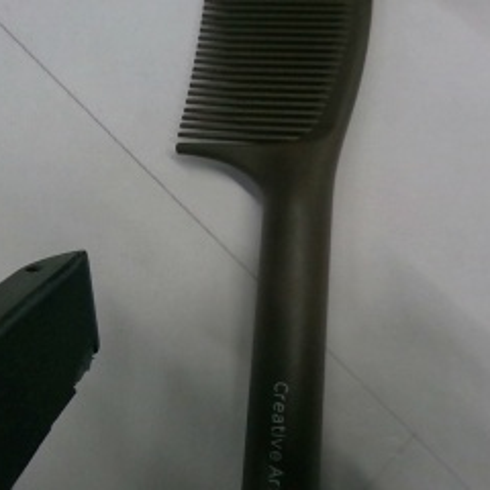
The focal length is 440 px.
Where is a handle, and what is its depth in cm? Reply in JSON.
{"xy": [286, 378], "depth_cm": 10.7}
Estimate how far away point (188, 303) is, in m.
0.125
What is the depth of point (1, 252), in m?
0.127
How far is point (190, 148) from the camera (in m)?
0.130
